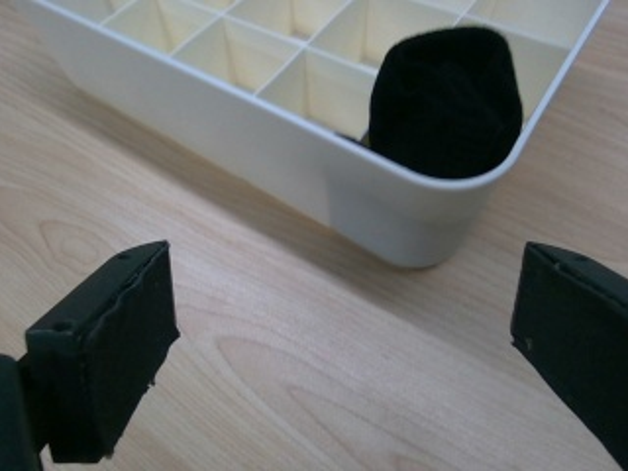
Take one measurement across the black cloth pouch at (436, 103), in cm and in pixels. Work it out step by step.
Actual size ≈ 5.5 cm
Opposite edges: (371, 103), (521, 103)
Size in the image = 521 - 371 = 150 px
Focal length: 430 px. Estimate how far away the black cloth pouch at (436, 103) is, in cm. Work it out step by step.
Depth = focal length × actual size / size in the image = 430 × 5.5 / 150 = 15.8 cm
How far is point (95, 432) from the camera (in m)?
0.064
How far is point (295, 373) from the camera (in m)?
0.185
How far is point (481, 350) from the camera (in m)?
0.183
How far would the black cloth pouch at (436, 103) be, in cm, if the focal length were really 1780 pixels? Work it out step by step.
Depth = focal length × actual size / size in the image = 1780 × 5.5 / 150 = 65.3 cm
